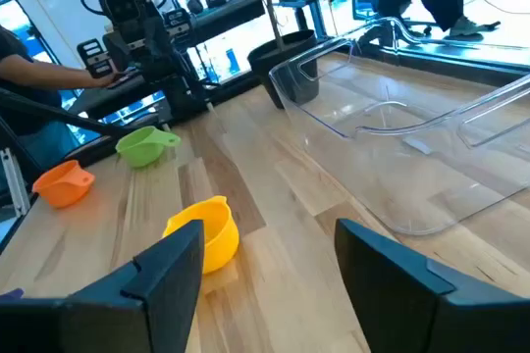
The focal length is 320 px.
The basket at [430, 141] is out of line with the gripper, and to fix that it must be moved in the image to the left.
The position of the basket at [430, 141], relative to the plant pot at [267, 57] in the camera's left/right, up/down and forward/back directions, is 9 centimetres to the right, 17 centimetres down and 29 centimetres back.
